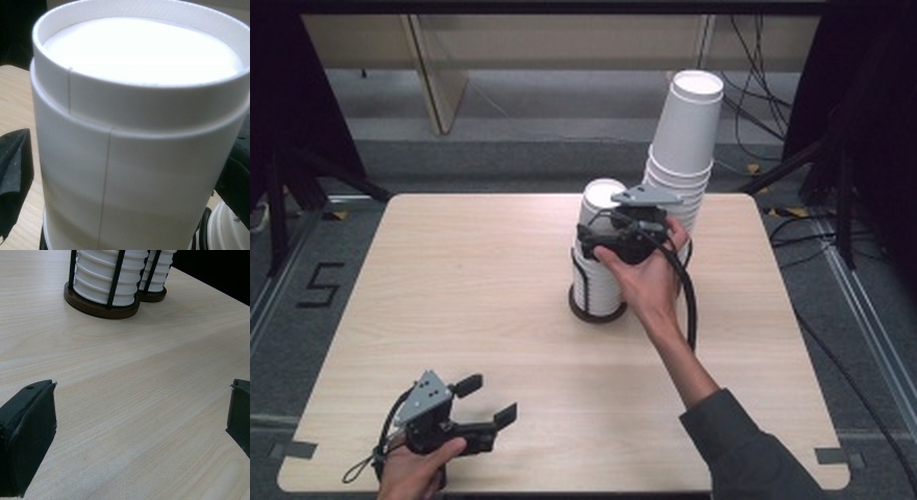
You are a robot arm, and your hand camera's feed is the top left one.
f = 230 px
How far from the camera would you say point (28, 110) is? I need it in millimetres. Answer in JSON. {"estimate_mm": 425}
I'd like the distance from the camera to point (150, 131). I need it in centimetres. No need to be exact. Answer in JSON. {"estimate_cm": 5}
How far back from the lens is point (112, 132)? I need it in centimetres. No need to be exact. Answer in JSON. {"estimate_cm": 5}
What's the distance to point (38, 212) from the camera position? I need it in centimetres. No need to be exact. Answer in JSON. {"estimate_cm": 28}
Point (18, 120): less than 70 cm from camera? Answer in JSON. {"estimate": true}
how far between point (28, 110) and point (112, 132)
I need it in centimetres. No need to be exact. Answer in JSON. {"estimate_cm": 42}
